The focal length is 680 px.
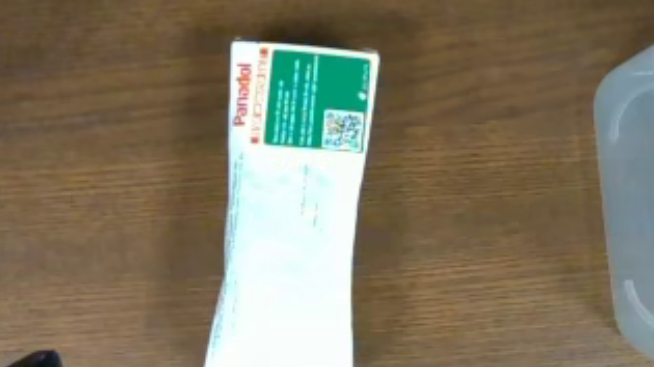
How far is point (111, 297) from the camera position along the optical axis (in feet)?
0.861

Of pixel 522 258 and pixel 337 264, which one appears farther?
pixel 522 258

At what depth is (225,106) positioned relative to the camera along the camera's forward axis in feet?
0.862

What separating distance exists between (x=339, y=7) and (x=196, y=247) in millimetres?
107

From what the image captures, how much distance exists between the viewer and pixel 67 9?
0.267 m

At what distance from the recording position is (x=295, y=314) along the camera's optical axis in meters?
0.227

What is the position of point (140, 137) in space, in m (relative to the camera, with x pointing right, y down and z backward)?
(-0.069, -0.018, -0.264)

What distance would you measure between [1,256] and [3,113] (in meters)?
0.053

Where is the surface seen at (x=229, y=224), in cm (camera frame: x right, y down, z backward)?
(-3.1, 1.3, -23.1)

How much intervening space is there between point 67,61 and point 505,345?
19.9 cm

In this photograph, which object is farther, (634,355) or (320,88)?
(634,355)

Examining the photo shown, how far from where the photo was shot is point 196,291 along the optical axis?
0.261 metres

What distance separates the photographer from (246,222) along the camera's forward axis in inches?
8.99

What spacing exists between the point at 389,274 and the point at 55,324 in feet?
0.408

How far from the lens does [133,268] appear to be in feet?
0.861

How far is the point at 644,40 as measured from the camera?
0.842 feet

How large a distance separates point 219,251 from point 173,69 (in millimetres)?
72

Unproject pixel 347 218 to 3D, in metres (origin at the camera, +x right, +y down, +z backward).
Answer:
(0.008, 0.012, -0.228)

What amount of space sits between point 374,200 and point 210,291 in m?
0.070

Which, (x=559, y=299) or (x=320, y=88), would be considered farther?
(x=559, y=299)

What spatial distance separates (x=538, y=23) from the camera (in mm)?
259
